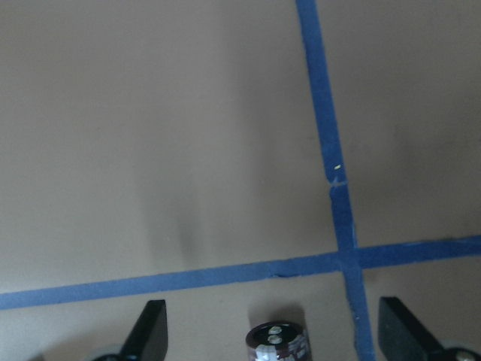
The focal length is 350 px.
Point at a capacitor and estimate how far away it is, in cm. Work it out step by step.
Pixel: (276, 340)
Endpoints: (246, 341), (308, 341)
Size in the image = 308 - 246 = 62 px
Actual size ≈ 3.0 cm
Distance from the camera = focal length * actual size / size in the image = 350 * 3.0 / 62 = 16.9 cm
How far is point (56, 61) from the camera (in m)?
0.20
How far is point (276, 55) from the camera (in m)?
0.18
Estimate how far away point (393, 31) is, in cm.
17.1
